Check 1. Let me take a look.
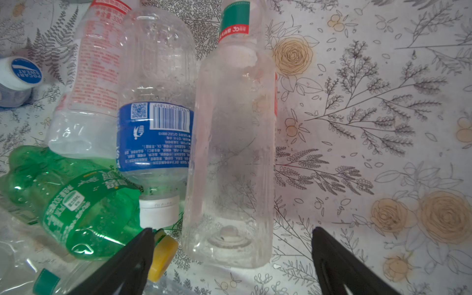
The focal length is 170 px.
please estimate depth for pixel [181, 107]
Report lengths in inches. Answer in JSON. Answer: {"result_in": 5.1}
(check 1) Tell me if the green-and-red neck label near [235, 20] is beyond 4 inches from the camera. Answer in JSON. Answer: {"result": true}
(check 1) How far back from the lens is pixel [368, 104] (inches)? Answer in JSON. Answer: {"result_in": 6.0}
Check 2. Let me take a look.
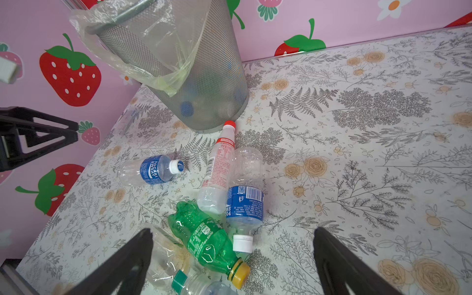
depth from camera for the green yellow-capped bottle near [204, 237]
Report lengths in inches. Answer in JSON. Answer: {"result_in": 10.1}
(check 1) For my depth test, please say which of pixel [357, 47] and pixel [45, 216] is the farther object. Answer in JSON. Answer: {"result": "pixel [357, 47]"}
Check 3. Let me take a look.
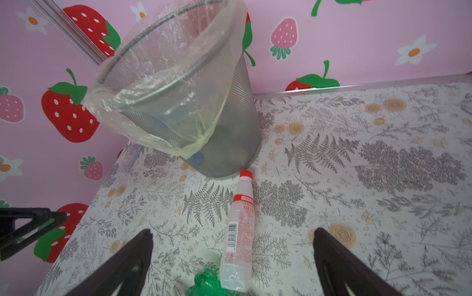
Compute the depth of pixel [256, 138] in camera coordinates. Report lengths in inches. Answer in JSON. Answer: {"result_in": 15.7}
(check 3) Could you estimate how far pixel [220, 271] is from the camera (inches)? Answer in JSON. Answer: {"result_in": 10.7}
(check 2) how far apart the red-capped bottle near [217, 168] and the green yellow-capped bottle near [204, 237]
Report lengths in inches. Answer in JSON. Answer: {"result_in": 4.4}
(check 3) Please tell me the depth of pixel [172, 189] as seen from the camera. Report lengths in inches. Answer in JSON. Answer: {"result_in": 18.5}
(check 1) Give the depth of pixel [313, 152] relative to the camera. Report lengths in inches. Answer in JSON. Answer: {"result_in": 6.1}
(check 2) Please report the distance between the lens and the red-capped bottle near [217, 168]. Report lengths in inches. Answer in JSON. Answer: {"result_in": 12.5}
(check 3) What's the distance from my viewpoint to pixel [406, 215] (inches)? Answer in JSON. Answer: {"result_in": 10.8}
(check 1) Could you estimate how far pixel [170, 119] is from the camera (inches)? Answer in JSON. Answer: {"result_in": 4.8}
